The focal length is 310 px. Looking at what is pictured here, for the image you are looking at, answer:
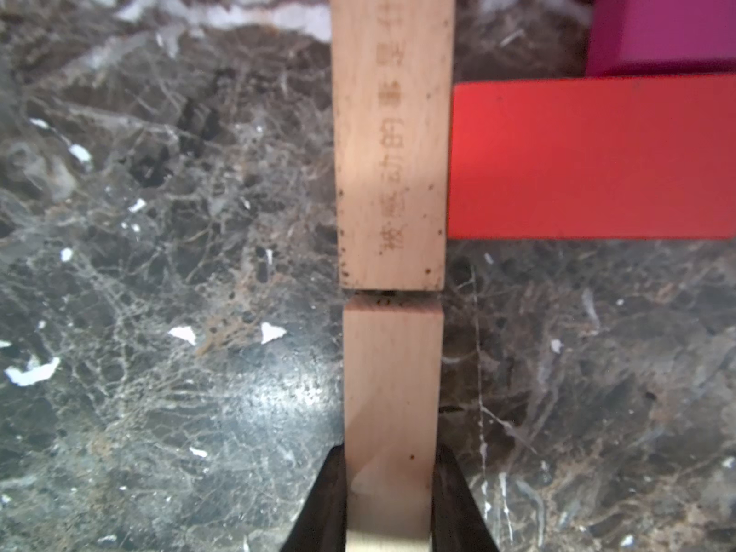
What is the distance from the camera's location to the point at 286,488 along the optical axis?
0.11m

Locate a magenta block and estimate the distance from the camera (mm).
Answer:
(683, 32), 56 mm

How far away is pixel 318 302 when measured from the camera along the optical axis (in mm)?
91

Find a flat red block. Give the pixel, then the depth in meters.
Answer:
(603, 156), 0.061 meters

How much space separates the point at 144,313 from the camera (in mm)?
100

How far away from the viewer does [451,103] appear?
0.211 feet

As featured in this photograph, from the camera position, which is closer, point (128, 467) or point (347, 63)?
point (347, 63)

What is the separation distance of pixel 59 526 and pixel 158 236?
0.12m

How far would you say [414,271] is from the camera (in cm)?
7.1

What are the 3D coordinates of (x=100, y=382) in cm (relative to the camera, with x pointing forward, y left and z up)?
(10.7, 8.9, -3.3)

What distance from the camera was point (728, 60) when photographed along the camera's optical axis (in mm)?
56

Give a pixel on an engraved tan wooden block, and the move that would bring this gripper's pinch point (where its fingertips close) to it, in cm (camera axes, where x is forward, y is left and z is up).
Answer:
(389,144), offset (-2.7, 0.1, 7.9)

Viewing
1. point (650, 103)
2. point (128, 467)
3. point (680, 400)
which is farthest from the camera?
point (128, 467)

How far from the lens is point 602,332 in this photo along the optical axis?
82 mm

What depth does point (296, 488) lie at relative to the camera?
10.6 centimetres

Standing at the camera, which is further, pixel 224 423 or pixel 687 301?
pixel 224 423

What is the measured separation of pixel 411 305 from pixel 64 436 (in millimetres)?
131

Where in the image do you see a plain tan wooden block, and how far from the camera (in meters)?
[392,382], 0.077 meters

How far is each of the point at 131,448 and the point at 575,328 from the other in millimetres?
149

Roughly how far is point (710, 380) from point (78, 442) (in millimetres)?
202

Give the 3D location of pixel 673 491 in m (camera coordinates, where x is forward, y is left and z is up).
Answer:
(0.088, -0.094, -0.062)
